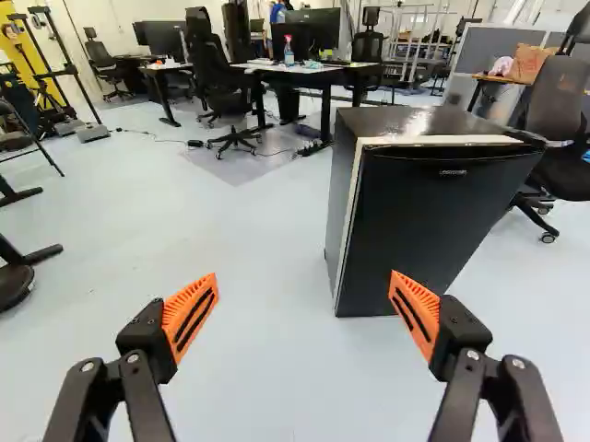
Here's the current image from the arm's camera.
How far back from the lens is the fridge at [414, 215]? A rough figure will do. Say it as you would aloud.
Two feet.

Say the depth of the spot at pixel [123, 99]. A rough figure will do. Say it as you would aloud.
Sixteen feet.

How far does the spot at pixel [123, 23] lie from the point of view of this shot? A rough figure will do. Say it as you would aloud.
Fourteen feet.

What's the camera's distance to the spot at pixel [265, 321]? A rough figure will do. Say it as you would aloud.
Three feet.

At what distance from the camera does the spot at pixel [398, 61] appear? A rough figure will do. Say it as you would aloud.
Sixteen feet.

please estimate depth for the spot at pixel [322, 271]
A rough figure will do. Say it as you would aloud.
Four feet.

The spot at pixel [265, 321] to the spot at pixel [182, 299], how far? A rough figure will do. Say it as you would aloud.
Three feet.

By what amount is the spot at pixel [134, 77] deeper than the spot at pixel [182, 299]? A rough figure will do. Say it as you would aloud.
Sixteen feet.

